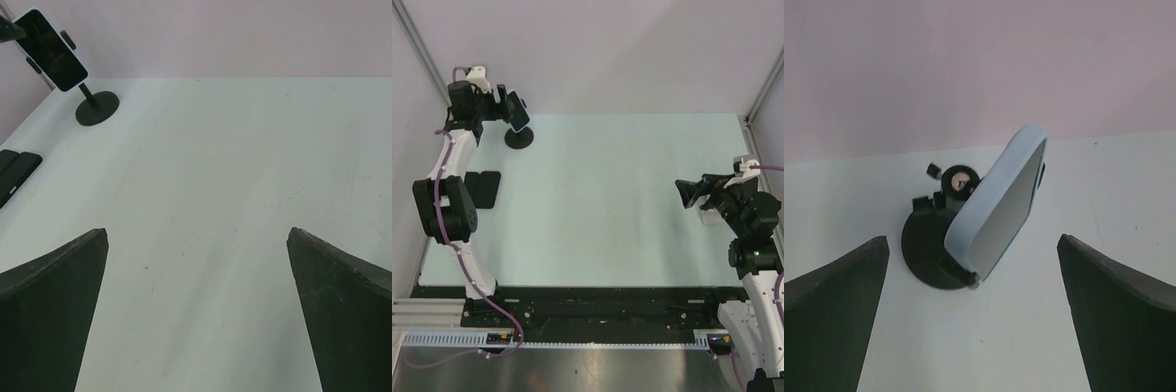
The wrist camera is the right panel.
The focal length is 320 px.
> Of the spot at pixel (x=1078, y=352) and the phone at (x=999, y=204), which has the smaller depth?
The phone at (x=999, y=204)
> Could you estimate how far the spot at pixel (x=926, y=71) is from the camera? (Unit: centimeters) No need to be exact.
30 centimeters
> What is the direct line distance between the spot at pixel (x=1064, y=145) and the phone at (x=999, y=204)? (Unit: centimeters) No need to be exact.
33 centimeters
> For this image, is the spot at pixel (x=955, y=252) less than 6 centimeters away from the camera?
No
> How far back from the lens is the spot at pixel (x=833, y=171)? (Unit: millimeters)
401 millimeters
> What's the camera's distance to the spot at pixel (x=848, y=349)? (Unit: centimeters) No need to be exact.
10 centimeters
